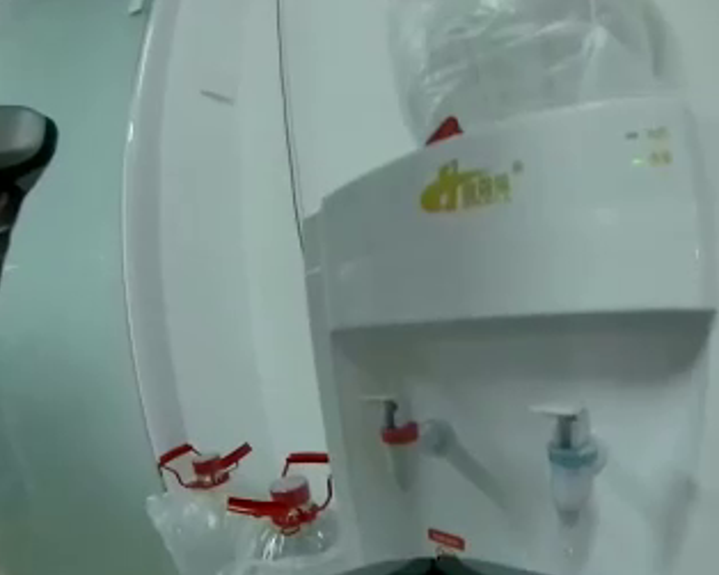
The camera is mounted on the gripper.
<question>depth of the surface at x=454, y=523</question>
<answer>206mm</answer>
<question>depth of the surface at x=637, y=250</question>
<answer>122mm</answer>
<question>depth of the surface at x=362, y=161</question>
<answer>640mm</answer>
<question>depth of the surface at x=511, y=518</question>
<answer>176mm</answer>
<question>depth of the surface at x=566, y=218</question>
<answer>145mm</answer>
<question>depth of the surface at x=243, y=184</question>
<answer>936mm</answer>
